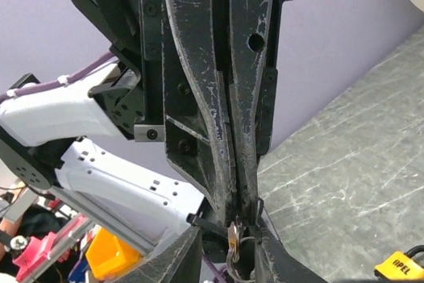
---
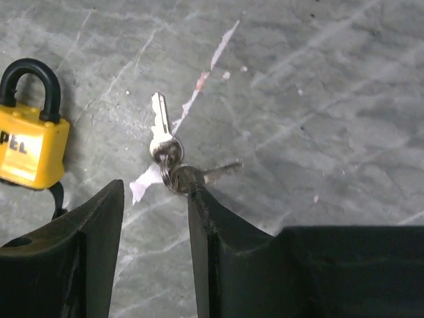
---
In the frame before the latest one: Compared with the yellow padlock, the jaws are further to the left in the image.
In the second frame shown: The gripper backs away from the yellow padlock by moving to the right.
